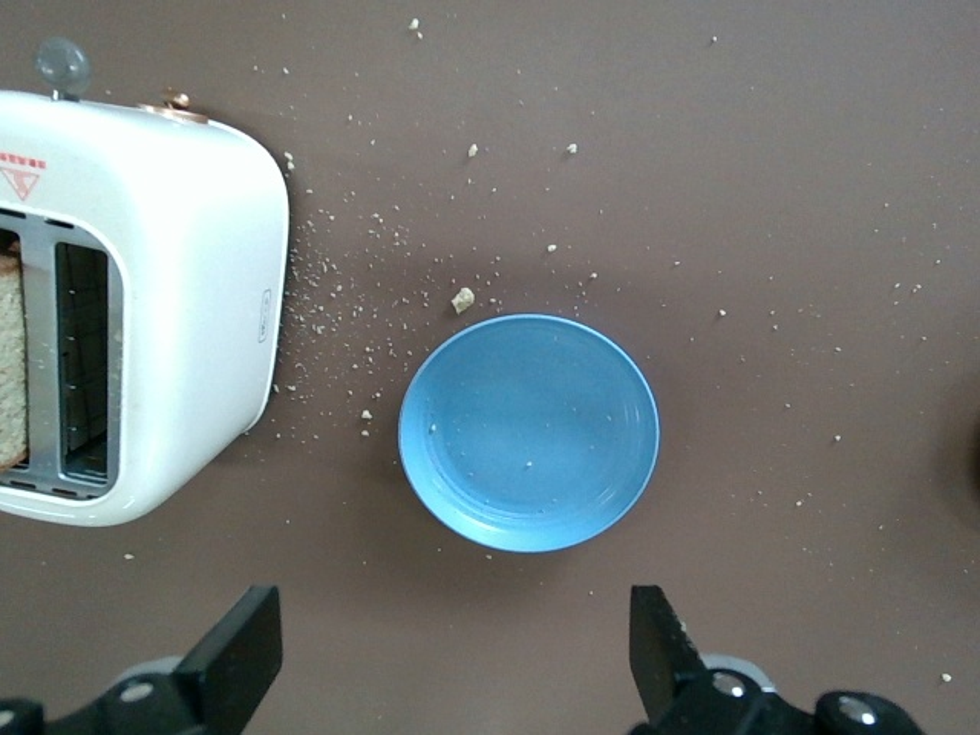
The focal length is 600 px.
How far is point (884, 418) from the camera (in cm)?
46.4
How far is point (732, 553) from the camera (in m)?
0.506
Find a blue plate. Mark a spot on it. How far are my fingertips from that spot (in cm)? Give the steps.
Where the fingertips would meet: at (457, 598), depth ≈ 16.4 cm
Blue plate: at (530, 432), depth ≈ 46.7 cm
Ahead = object depth - fingertip depth = 46.7 - 16.4 = 30.3 cm
Right of the fingertips ≈ 3.8 cm
Down from the fingertips ≈ -1.6 cm
Total distance = √(ahead² + right² + down²) = √(30.3² + 3.8² + (-1.6)²) = 30.6 cm
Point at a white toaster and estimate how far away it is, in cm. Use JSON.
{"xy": [167, 291], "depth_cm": 28.8}
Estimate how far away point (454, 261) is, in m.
0.431
